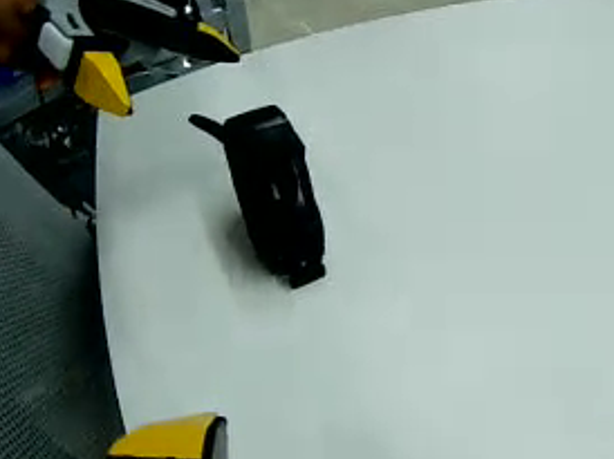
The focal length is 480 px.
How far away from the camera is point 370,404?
225 mm

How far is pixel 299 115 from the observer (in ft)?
1.525

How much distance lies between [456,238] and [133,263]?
0.232 m

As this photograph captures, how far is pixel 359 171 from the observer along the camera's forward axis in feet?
1.225

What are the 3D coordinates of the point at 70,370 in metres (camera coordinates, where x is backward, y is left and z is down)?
(-0.267, 0.156, 0.089)

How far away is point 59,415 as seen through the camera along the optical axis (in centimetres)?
23.6

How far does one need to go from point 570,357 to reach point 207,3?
43.25 inches

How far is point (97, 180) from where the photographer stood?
440mm

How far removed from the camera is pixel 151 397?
250 mm

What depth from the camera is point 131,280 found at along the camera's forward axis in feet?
1.067

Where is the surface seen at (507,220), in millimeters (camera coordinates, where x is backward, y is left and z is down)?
(-303, -136, -5)

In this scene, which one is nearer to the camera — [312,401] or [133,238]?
[312,401]

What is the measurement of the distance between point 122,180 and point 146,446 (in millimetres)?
388

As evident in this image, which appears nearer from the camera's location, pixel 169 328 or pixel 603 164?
pixel 169 328

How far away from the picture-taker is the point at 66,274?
33.0cm

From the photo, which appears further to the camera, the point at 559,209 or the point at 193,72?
the point at 193,72

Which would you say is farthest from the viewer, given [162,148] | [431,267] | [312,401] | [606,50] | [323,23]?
[323,23]

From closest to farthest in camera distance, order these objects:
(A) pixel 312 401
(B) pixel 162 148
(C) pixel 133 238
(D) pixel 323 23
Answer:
(A) pixel 312 401
(C) pixel 133 238
(B) pixel 162 148
(D) pixel 323 23

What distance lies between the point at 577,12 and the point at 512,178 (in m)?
0.526

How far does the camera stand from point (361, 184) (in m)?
0.361

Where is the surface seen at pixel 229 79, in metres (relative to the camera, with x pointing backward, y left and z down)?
(-0.572, 0.103, -0.184)

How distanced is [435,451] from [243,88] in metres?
0.455

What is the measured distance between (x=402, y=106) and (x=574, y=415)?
33.5 centimetres
